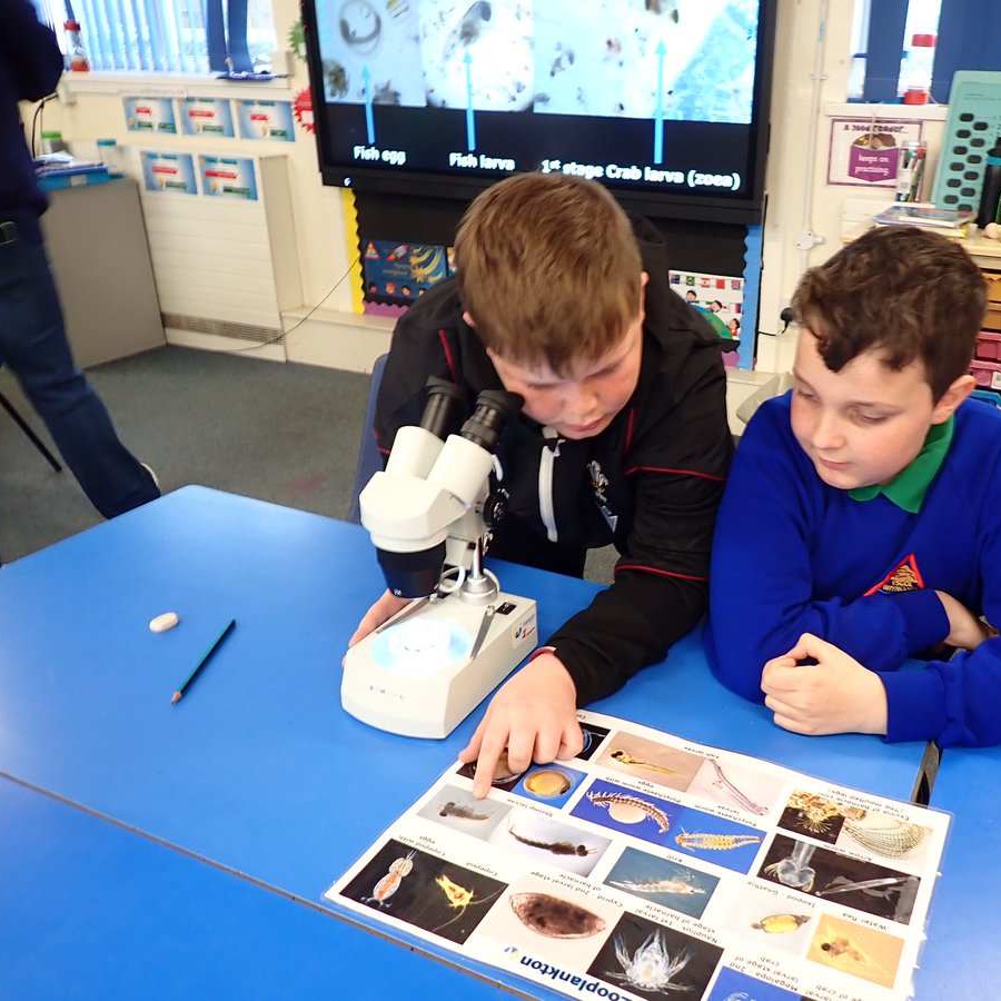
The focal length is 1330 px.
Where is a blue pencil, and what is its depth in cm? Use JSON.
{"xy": [201, 662], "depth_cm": 177.9}
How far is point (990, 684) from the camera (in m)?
1.69
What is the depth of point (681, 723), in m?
1.72
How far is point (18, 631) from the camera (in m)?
1.82
